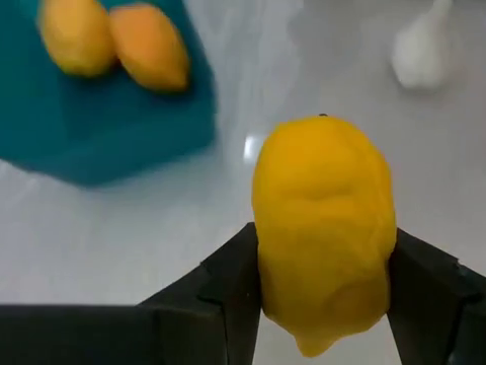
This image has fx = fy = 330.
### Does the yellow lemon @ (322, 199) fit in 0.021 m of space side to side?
no

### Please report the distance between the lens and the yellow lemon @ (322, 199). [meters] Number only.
0.084

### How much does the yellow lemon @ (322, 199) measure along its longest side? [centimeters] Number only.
6.4

